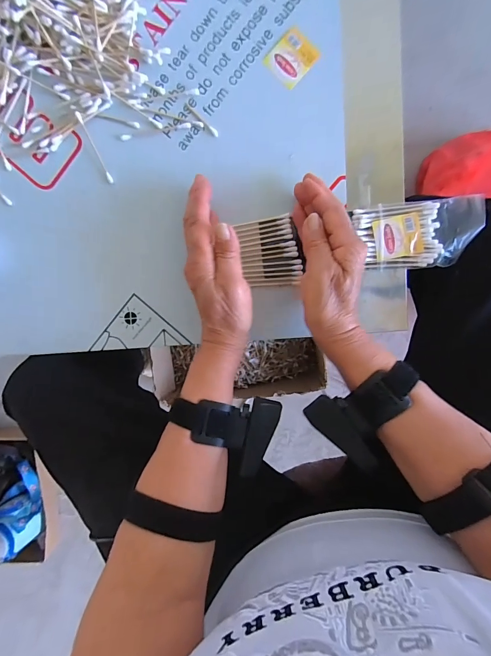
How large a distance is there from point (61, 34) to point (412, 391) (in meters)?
0.450

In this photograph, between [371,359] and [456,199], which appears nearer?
[371,359]

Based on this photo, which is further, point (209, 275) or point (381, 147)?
point (381, 147)

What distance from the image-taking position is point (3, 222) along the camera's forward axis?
0.364m

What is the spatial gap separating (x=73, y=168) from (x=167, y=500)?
337 millimetres

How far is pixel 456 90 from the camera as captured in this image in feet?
2.522

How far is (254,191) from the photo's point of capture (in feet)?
1.179

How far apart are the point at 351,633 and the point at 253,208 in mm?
343

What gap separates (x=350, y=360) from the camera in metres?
0.285

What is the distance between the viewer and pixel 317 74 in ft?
1.088

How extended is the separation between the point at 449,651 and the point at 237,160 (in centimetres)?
38.5

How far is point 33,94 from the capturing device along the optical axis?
349 mm

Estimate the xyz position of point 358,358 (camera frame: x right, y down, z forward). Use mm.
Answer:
(94, 25, 281)

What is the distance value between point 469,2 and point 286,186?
78.9 centimetres

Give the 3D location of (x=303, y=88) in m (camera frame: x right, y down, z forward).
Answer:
(0.057, -0.235, 0.335)

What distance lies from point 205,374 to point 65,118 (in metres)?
0.302

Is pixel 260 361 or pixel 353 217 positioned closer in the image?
pixel 353 217

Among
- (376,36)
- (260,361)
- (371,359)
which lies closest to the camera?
(371,359)

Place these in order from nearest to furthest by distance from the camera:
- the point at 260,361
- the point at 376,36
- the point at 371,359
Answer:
the point at 371,359, the point at 376,36, the point at 260,361

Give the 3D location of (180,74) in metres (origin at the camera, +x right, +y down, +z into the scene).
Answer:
(-0.065, -0.253, 0.340)

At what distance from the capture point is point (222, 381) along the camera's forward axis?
11.79 inches

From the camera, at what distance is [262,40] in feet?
1.092

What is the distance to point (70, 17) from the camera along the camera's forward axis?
1.049 ft
